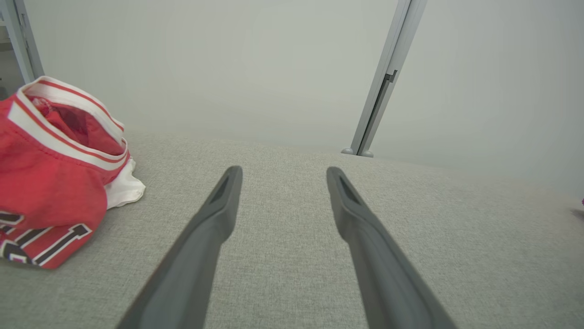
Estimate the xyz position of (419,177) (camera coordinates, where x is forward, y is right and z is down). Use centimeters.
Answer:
(40.1, 23.2, 3.2)

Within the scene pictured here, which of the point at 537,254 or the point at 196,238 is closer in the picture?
the point at 196,238

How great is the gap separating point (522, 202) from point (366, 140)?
41.8cm

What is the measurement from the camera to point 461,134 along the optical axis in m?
0.711

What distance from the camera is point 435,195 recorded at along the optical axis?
34.7 cm

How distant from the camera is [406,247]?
0.244 metres

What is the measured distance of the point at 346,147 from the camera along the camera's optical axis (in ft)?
2.433

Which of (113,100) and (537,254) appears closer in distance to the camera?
(537,254)

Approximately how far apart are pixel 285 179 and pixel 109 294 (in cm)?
21.9

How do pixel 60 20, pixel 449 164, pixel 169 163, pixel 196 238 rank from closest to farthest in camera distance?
pixel 196 238
pixel 169 163
pixel 60 20
pixel 449 164

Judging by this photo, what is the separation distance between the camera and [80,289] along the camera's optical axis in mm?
165

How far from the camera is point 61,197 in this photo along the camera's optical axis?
162mm

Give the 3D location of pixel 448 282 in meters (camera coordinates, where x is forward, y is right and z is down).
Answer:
(0.215, 0.156, 0.122)

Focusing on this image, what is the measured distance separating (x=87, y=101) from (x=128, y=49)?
21.12 inches

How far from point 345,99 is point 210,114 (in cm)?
41.3

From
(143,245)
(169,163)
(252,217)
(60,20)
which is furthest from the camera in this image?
(60,20)

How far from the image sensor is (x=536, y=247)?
0.277 metres

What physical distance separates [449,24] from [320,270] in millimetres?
685

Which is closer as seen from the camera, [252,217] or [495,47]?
[252,217]

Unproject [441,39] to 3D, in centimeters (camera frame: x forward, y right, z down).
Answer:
(57.5, 39.8, -31.8)

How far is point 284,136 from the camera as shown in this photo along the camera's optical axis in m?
0.725

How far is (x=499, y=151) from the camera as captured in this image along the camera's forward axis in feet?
2.427

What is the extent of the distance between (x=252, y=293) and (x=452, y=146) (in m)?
0.808
